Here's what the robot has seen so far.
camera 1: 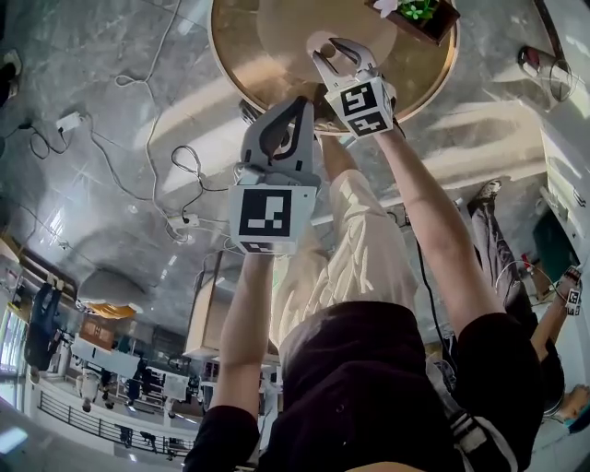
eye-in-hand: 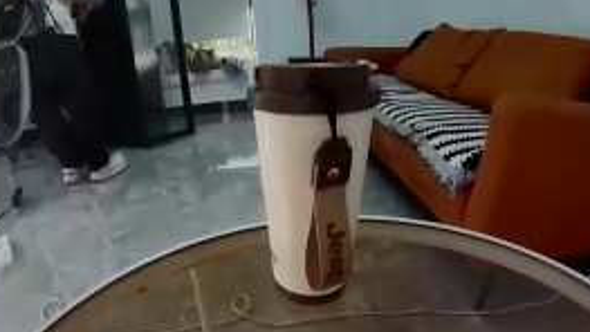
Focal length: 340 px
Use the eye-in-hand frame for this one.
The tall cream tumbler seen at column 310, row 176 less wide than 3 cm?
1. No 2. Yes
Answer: 1. No
